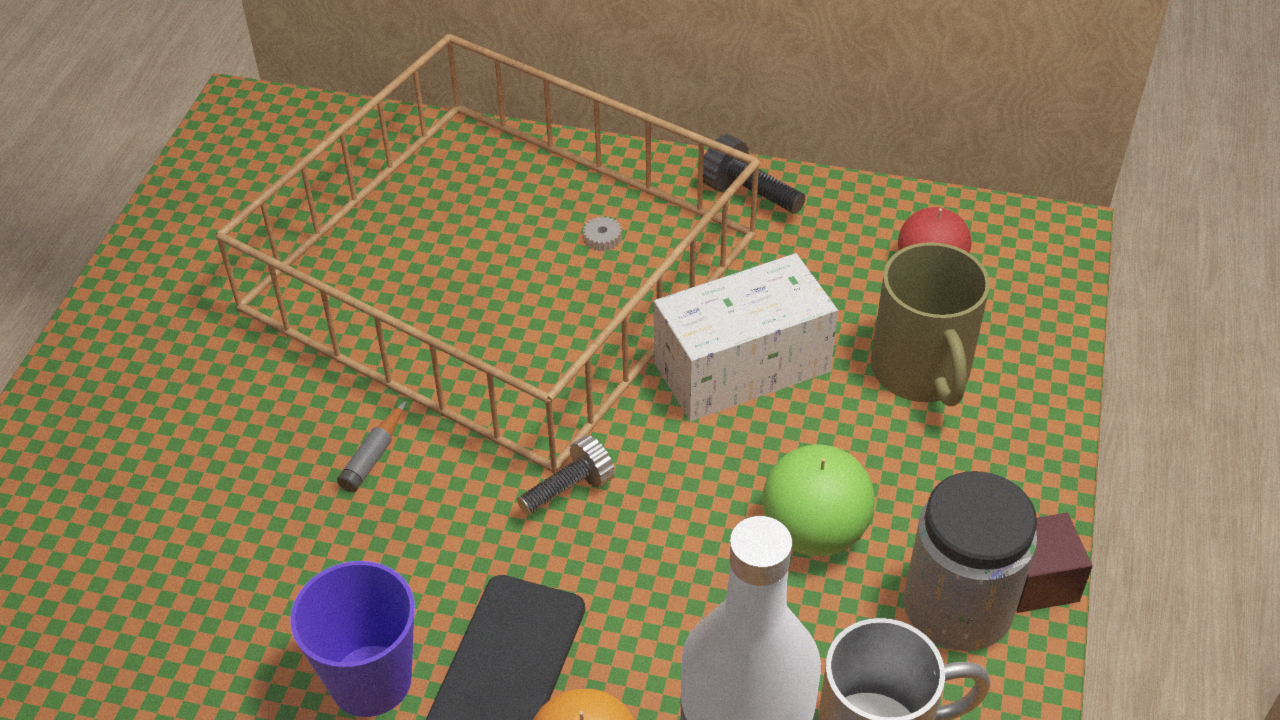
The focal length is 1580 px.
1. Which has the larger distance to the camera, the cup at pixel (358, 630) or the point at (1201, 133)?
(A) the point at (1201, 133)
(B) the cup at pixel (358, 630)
(A) the point at (1201, 133)
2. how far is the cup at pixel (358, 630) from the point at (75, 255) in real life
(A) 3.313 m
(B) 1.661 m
(B) 1.661 m
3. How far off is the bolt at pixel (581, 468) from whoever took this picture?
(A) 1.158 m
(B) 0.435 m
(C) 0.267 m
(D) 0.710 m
(A) 1.158 m
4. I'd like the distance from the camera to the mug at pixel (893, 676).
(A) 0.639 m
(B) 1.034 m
(B) 1.034 m
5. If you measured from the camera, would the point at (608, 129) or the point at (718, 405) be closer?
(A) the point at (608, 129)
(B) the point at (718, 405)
(B) the point at (718, 405)
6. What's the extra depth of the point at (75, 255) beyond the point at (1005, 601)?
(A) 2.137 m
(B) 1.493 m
(B) 1.493 m
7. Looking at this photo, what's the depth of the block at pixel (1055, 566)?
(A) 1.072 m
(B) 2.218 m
(A) 1.072 m
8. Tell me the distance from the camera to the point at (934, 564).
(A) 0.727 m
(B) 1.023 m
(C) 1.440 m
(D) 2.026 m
(B) 1.023 m
